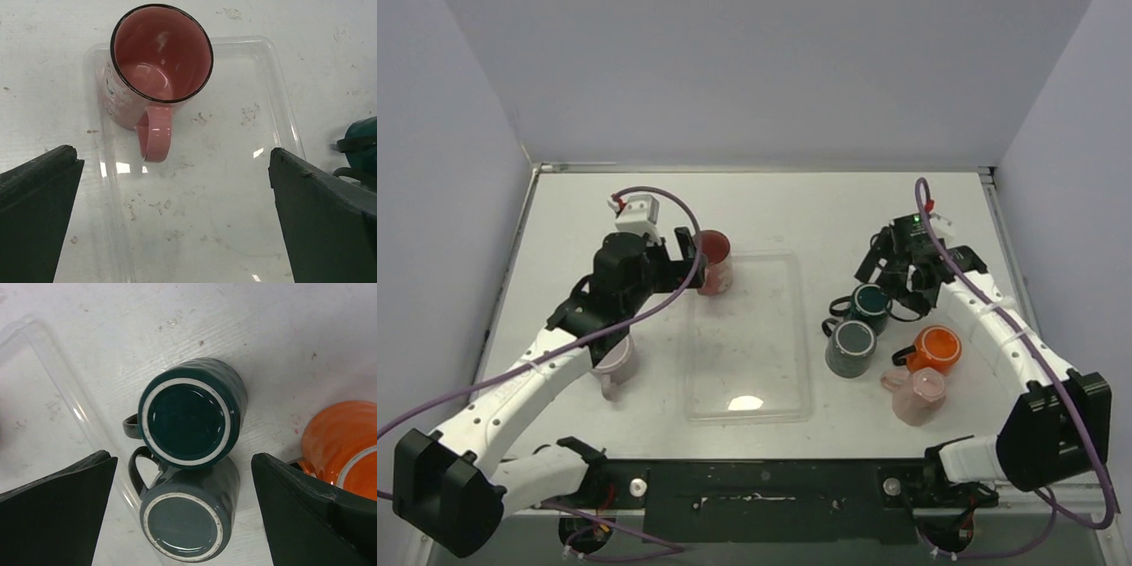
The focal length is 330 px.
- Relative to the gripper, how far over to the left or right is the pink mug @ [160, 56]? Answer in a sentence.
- To line the gripper up with the pink mug @ [160, 56], it needs to move 21 mm to the left.
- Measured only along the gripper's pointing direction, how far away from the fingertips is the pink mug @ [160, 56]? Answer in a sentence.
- Looking down the gripper's axis, the fingertips are behind the pink mug @ [160, 56] by 189 mm.
